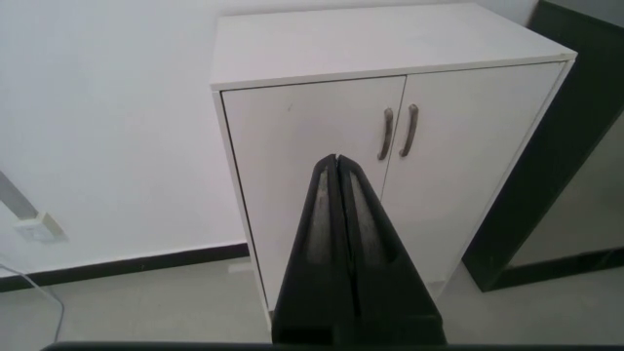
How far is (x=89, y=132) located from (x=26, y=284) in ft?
2.39

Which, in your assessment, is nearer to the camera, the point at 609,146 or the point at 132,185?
the point at 609,146

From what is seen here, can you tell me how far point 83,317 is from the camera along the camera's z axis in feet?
3.47

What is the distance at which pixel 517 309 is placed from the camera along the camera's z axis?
108.6 cm

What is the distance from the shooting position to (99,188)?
2.960 ft

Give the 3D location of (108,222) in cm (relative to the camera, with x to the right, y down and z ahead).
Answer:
(-61.8, 13.0, 99.4)

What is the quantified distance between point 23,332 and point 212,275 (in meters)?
0.59

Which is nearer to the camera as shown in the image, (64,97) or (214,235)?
(64,97)

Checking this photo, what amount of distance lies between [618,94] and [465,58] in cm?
38.9

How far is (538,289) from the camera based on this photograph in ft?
3.73

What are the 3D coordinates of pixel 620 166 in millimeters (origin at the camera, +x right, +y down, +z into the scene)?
(740, -34, 752)

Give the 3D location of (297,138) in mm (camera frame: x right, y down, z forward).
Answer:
(-17, -67, 515)

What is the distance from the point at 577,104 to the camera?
697 mm

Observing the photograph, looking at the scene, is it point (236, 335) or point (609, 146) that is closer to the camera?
point (609, 146)

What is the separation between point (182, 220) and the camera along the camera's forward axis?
3.421 ft

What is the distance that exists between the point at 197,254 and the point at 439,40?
1.01 m

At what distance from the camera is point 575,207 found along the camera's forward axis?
839 millimetres

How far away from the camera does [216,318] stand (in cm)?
105.9

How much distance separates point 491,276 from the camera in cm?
105.1

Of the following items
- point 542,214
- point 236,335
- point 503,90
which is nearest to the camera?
point 503,90

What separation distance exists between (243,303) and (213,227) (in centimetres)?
27.9

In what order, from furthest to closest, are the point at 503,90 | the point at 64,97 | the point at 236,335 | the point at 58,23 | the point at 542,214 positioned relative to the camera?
1. the point at 236,335
2. the point at 542,214
3. the point at 64,97
4. the point at 58,23
5. the point at 503,90

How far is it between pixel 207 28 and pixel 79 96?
0.33 m
